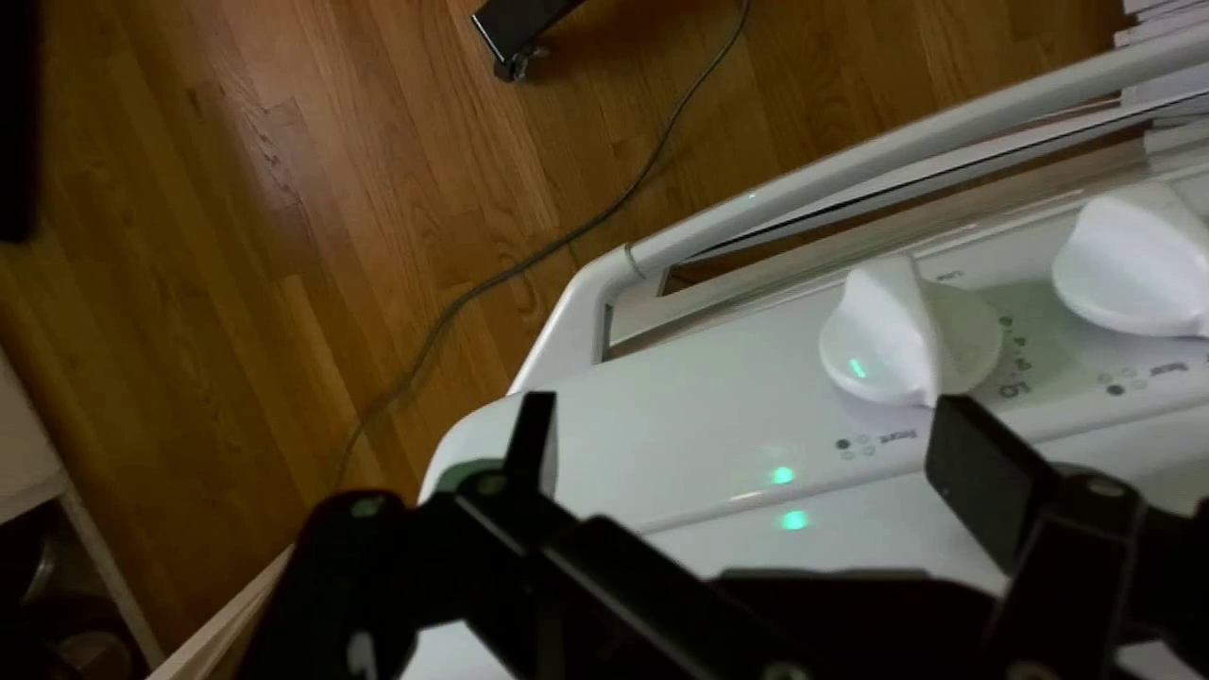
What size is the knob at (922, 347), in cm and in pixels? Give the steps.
Physical span ≈ 4.6 cm
Endpoints: (839, 303), (982, 379)
Span in the image = sqrt((982 - 839)^2 + (379 - 303)^2) = 162 px
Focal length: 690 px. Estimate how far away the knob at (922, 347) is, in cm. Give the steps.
Depth = focal length * physical span / span in the image = 690 * 4.6 / 162 = 19.6 cm
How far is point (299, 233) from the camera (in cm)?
118.0
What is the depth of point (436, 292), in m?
1.17
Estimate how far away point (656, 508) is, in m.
0.21
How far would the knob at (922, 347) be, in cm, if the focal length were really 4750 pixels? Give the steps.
Depth = focal length * physical span / span in the image = 4750 * 4.6 / 162 = 134.9 cm
